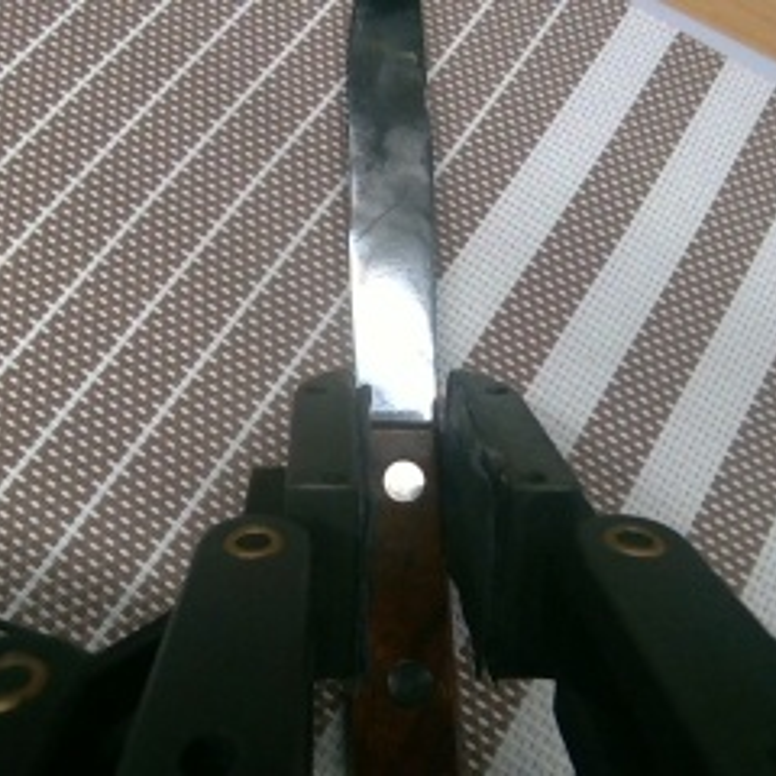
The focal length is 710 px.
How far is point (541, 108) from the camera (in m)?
0.14
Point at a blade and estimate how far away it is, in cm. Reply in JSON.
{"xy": [389, 121], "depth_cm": 10.9}
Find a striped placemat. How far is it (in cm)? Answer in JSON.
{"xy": [4, 305], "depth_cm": 11.7}
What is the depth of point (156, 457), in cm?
11.1
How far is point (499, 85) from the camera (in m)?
0.14
